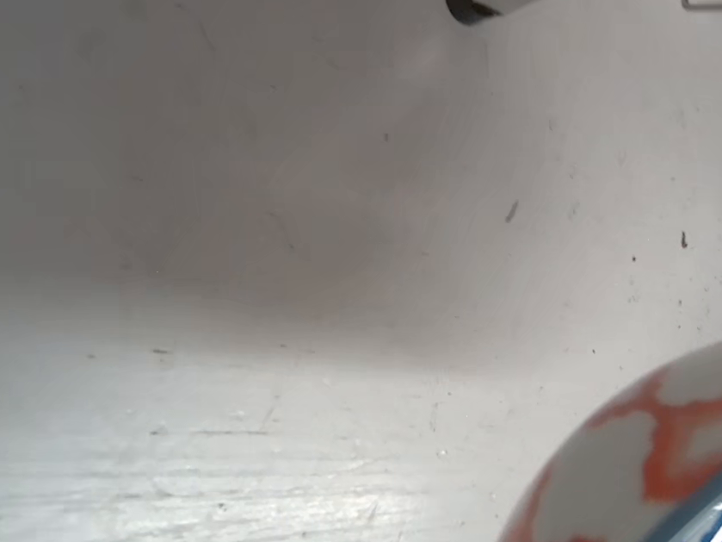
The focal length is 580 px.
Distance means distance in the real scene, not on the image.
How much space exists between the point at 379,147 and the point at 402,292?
4.1 centimetres

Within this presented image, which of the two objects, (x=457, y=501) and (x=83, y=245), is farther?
(x=457, y=501)

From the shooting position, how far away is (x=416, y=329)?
0.598 ft

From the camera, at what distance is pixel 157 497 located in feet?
0.52

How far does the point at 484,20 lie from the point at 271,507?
0.15 m

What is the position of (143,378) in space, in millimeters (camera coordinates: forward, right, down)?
(153, -50, 24)

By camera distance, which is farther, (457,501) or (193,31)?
(457,501)

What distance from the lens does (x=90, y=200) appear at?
0.14 meters

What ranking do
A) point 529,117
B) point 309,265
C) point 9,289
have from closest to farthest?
point 9,289
point 309,265
point 529,117

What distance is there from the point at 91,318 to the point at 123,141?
0.04m

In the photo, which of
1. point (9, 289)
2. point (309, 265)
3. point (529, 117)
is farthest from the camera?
point (529, 117)

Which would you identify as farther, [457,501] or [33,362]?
[457,501]

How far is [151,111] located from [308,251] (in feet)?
0.16

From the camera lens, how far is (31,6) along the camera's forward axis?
0.13 meters

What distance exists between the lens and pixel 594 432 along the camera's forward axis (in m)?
0.08

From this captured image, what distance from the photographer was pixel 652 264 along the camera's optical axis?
8.84 inches

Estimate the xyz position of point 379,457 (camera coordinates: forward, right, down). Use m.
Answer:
(0.184, 0.007, 0.055)

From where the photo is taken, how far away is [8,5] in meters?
0.13

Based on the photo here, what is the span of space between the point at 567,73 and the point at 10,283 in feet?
0.55

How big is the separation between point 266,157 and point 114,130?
3.3 cm

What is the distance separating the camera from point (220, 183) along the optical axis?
153 millimetres

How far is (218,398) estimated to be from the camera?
0.528 ft

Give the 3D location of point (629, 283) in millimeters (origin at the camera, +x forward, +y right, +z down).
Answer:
(221, 110, 5)
